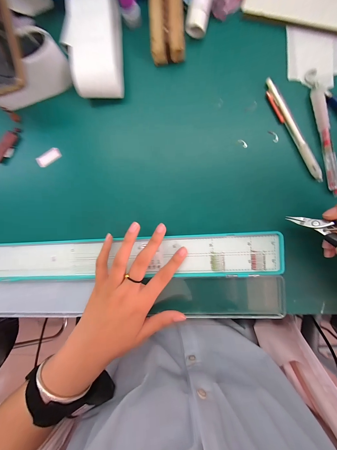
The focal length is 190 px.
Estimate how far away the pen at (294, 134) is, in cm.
24.2
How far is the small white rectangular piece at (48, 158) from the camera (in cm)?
28.5
